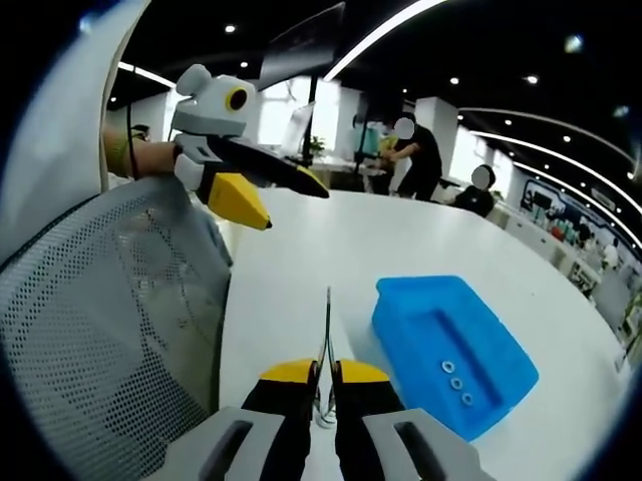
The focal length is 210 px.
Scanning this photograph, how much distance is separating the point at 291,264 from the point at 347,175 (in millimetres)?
2525

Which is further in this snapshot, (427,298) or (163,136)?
(163,136)

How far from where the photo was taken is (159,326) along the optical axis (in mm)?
146

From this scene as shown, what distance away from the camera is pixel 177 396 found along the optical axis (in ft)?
0.385

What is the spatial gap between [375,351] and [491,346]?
0.419 feet

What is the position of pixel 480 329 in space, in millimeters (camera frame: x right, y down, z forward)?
(171, 79, 174)

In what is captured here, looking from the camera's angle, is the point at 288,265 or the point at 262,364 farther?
the point at 288,265

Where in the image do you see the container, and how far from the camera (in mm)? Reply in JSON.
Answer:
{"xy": [401, 321], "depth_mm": 159}

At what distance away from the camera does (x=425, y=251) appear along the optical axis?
16.26 inches

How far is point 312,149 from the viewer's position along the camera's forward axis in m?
2.759

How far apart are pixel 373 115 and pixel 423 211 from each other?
136.3cm

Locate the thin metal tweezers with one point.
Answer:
[327, 332]

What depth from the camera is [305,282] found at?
27.3 centimetres

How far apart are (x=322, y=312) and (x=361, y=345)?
5.9cm

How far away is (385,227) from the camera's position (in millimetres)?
497

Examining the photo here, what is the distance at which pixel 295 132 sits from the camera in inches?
31.61

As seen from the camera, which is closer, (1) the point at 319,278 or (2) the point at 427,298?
(2) the point at 427,298

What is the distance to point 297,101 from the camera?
3276mm

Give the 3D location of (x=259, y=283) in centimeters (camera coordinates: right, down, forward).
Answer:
(-8.1, 3.3, 25.8)
